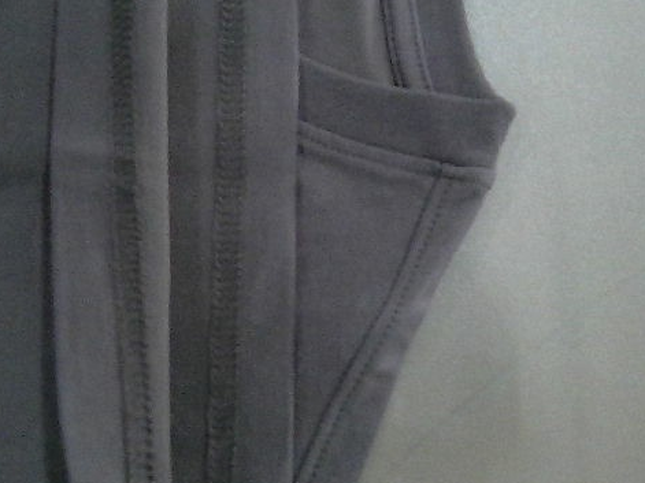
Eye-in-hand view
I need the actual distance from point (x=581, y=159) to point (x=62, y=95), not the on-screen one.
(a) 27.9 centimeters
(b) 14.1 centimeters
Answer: (b) 14.1 centimeters
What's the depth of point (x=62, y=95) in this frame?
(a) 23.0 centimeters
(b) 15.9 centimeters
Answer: (b) 15.9 centimeters
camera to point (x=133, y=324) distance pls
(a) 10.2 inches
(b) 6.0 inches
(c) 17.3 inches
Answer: (b) 6.0 inches
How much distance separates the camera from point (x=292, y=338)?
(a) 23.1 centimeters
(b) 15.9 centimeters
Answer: (b) 15.9 centimeters
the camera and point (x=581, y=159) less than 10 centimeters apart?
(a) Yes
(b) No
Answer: (b) No
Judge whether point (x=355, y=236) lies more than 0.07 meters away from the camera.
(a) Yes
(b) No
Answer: (a) Yes
